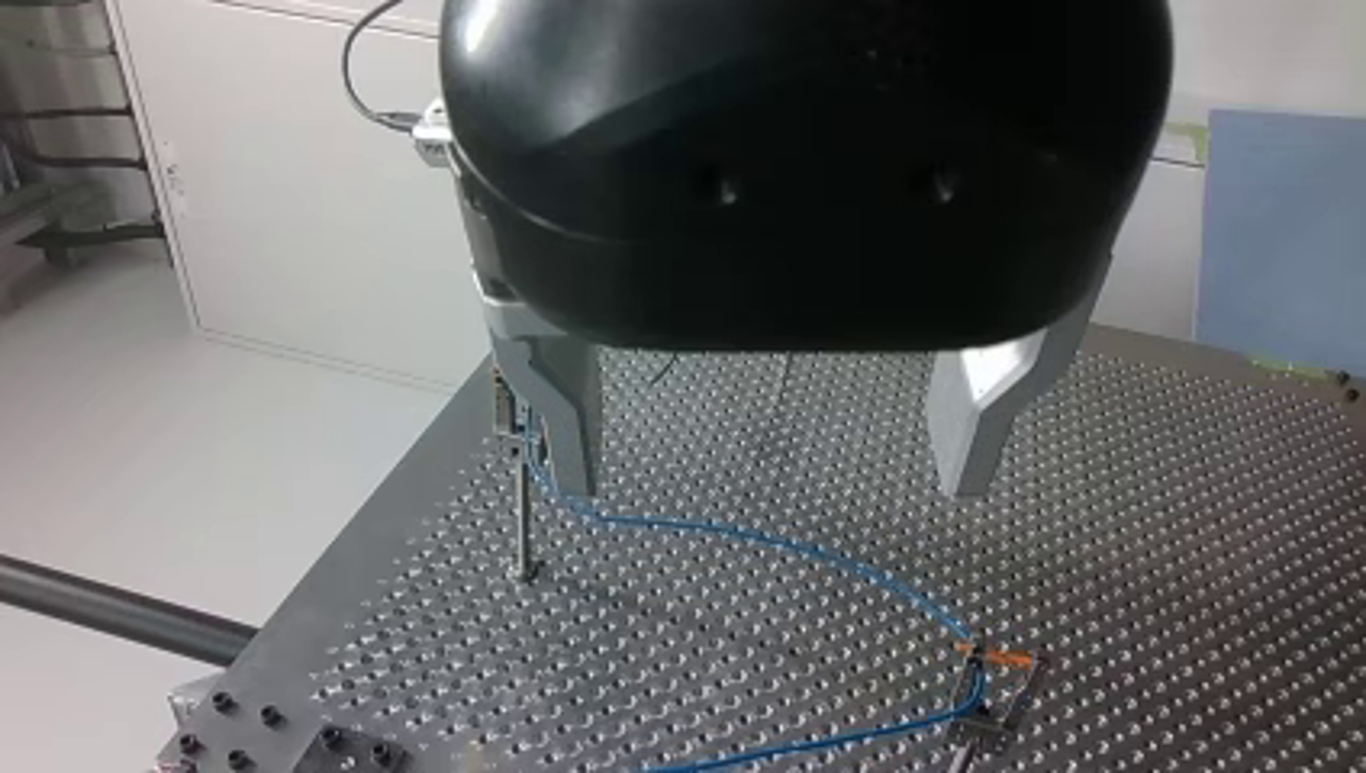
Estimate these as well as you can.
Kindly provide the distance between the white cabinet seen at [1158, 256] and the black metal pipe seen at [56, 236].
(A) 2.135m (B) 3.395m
A
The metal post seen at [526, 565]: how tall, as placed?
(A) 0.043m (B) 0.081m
B
